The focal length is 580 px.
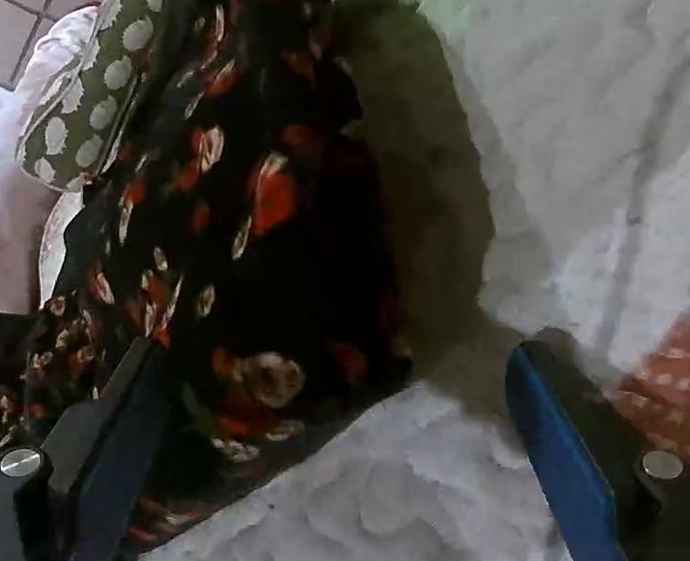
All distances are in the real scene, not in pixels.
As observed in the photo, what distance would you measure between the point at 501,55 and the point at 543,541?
0.414 ft

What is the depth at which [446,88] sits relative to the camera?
0.548 ft

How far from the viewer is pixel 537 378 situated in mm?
98

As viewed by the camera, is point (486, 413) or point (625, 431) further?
point (486, 413)

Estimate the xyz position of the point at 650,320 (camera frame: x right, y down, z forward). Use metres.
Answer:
(0.058, 0.009, 0.099)

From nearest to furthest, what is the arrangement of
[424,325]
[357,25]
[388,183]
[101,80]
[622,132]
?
[622,132], [424,325], [388,183], [357,25], [101,80]

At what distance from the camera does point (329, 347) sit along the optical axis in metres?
0.13

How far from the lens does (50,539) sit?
2.71 inches

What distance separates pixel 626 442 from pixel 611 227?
1.96 inches

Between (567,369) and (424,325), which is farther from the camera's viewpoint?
(424,325)

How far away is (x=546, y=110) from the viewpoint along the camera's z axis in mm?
133

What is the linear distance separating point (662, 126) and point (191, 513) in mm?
184

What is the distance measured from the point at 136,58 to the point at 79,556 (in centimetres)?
59.3

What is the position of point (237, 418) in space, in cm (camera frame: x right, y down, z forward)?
(-2.7, 3.6, 14.2)

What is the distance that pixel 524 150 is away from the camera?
0.14m

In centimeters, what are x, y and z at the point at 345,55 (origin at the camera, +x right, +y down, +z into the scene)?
(0.0, -9.2, 22.4)

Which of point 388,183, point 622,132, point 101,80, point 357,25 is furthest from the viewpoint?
point 101,80

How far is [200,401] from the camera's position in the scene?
0.479 feet

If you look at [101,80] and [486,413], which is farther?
[101,80]

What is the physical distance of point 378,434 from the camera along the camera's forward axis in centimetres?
15.0

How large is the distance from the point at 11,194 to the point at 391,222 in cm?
82.5

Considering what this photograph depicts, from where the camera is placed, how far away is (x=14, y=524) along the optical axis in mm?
64

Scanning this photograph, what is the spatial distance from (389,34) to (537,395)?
0.510ft
